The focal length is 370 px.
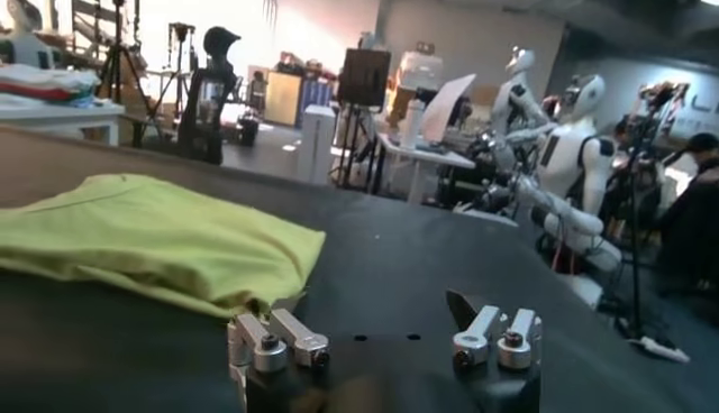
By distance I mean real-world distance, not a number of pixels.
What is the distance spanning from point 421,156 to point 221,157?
53.07 inches

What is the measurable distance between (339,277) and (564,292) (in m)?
0.31

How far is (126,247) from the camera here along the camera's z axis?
32.5cm

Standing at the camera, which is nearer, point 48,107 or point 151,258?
point 151,258

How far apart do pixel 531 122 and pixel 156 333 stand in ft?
9.84

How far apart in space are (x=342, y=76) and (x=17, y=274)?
2.28 metres

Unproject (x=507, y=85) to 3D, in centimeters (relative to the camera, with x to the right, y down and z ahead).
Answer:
(110.9, -96.1, 279.1)

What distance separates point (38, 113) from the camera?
0.97m

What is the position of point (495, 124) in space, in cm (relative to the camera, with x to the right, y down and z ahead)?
(105.5, -69.2, 288.4)

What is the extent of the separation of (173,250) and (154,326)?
0.260ft

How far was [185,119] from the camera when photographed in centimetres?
194.6

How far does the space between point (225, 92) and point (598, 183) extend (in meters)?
2.01

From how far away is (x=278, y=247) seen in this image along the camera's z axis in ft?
1.26

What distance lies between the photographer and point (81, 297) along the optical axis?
0.30m

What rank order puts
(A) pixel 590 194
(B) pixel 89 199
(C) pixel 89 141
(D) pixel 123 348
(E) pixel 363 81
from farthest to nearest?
(E) pixel 363 81
(A) pixel 590 194
(C) pixel 89 141
(B) pixel 89 199
(D) pixel 123 348

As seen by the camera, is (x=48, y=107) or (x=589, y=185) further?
(x=589, y=185)

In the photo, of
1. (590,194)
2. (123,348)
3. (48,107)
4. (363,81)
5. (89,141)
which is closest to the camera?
(123,348)

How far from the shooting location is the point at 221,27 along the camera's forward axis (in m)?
1.92

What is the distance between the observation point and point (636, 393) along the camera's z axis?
317 millimetres

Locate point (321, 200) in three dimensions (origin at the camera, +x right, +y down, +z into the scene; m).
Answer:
(-0.070, -0.022, 0.661)

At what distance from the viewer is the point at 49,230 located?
335 mm

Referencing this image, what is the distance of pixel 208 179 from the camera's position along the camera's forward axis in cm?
64.7
